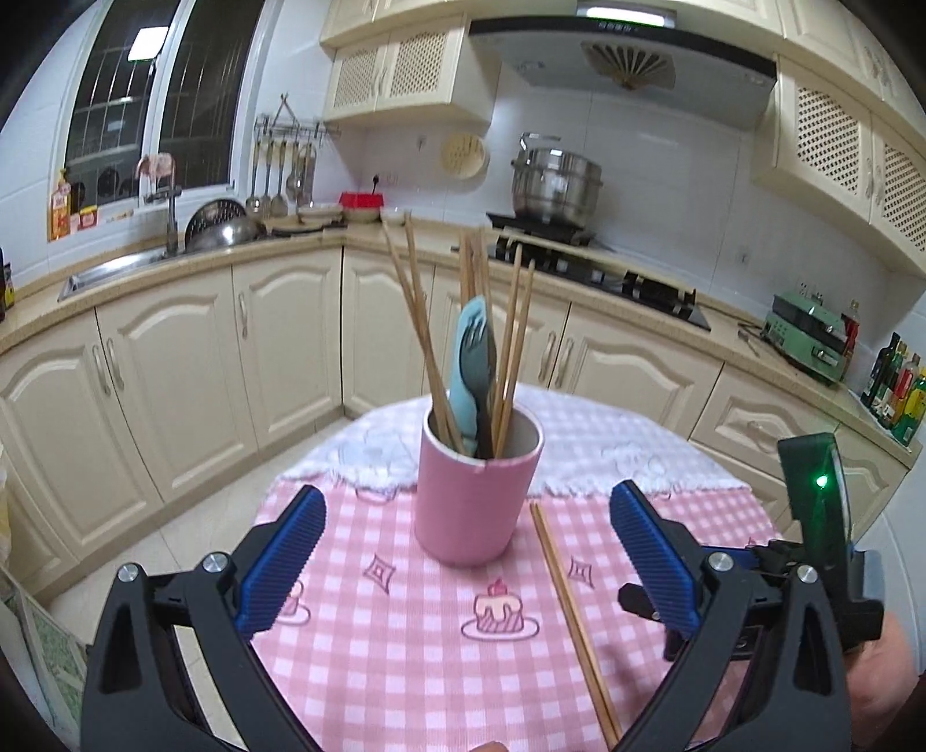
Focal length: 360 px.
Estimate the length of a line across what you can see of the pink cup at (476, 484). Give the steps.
Physical size ≈ 7.1 cm
Endpoints: (418, 479), (527, 490)
Size in pixels = √((527 − 418)² + (490 − 479)²) = 110 px
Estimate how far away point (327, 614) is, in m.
0.192
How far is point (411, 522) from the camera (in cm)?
27.8
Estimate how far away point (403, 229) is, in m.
1.419
